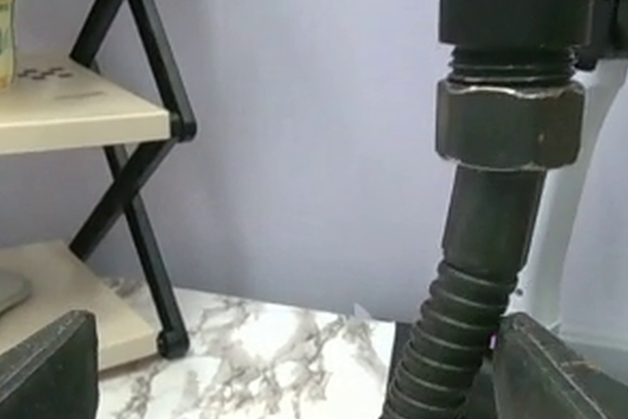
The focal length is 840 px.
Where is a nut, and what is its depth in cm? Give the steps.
Location: (490, 125)
Opposite edges: (439, 125), (579, 128)
Span in the image = sqrt((579 - 439)^2 + (128 - 125)^2) = 140 px
Actual span ≈ 2.1 cm
Depth = focal length * actual span / span in the image = 840 * 2.1 / 140 = 12.6 cm
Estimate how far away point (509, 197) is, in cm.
12.6
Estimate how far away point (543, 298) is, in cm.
53.0
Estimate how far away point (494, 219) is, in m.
0.126
